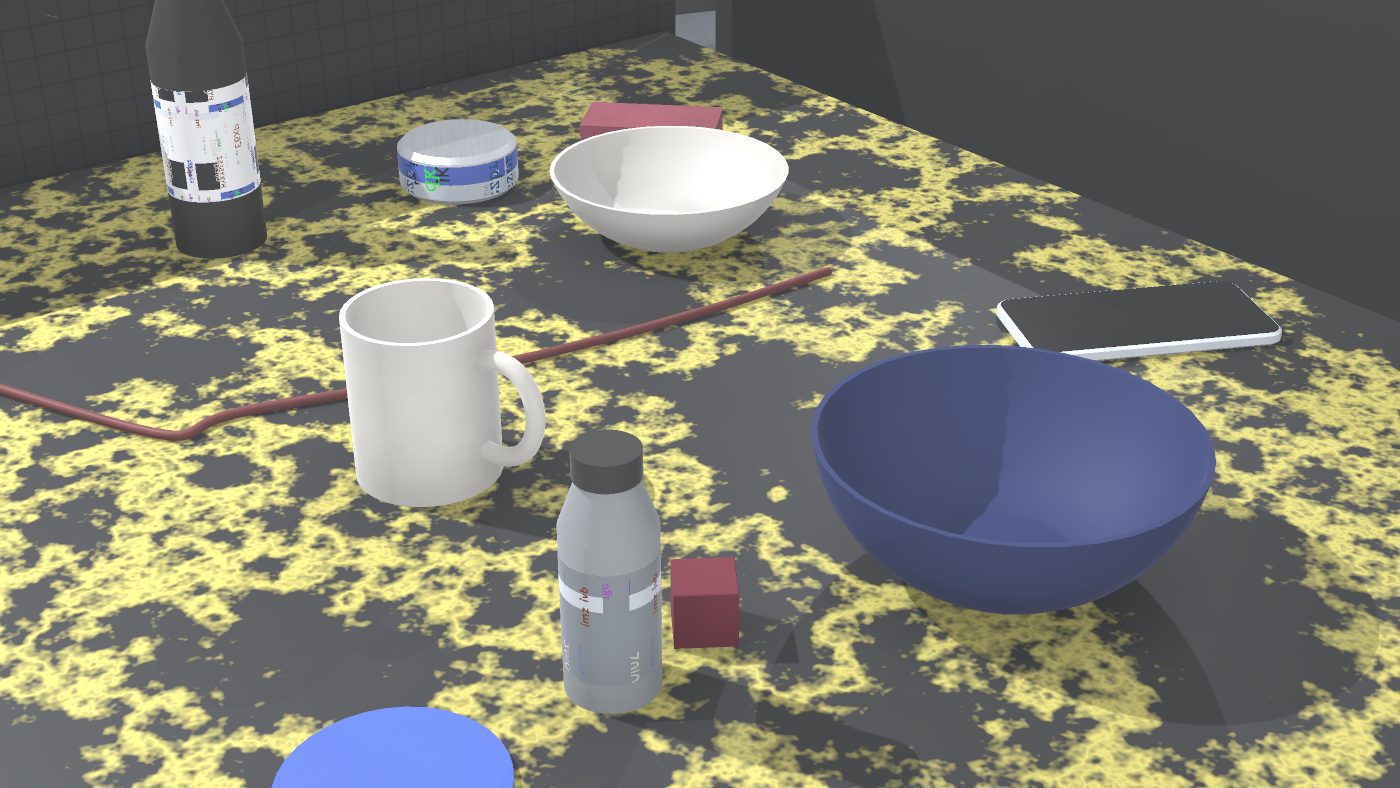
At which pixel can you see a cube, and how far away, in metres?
[704, 602], 0.801 metres

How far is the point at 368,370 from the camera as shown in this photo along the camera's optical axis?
2.908 feet

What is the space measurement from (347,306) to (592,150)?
14.79 inches

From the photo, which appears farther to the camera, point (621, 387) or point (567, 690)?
point (621, 387)

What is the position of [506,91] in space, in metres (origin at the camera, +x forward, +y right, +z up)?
(1.473, -0.159, 0.248)

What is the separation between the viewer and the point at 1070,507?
0.900 m

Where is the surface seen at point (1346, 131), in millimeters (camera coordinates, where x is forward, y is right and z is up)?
(1177, 424, 172)

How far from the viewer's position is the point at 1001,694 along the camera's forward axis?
784 mm

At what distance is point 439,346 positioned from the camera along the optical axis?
877mm

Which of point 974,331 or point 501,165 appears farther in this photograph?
point 501,165

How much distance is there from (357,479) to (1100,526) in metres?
0.380

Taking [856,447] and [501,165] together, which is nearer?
[856,447]

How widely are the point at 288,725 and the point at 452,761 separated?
0.259 feet

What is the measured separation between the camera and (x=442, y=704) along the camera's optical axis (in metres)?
0.778

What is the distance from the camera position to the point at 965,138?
1.459 meters

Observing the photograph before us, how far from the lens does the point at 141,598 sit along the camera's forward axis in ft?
2.781

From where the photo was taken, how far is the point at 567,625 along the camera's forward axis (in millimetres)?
761

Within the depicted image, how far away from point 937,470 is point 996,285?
0.868 ft

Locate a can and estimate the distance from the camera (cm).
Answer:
(457, 161), 124.8 cm
